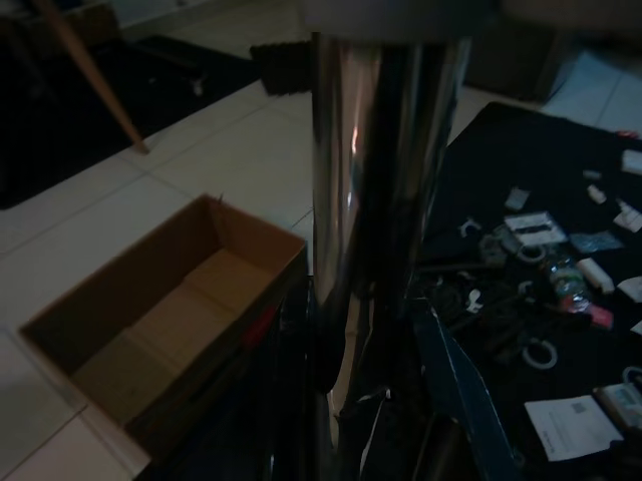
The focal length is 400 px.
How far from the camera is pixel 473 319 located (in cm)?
80.9

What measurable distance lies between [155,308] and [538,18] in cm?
89.9

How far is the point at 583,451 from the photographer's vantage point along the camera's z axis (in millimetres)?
682

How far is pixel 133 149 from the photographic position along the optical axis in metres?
1.30

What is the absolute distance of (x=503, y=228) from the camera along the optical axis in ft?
3.37

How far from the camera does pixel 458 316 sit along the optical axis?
82.4 cm

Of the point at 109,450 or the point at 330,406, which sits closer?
the point at 330,406

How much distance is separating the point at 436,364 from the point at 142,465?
769 millimetres

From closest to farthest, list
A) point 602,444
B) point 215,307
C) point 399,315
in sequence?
point 399,315 < point 602,444 < point 215,307

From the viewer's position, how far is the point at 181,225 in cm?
85.1

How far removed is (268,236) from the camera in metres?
0.84

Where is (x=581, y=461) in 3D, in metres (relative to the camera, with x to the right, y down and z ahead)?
(0.419, 0.351, 0.674)

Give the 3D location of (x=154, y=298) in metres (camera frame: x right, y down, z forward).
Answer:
(-0.361, 0.109, 0.867)

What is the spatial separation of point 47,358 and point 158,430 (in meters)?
0.24

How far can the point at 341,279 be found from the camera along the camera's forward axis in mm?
74

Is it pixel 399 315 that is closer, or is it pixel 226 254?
pixel 399 315

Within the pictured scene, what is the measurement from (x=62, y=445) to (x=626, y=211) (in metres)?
1.36

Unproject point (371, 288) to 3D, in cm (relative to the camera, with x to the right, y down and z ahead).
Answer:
(0.8, 0.7, 7.1)

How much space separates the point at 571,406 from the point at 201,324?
2.337 feet

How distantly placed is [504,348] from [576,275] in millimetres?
265

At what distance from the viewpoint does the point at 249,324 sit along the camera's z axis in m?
0.71

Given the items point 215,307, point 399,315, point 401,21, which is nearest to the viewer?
point 401,21
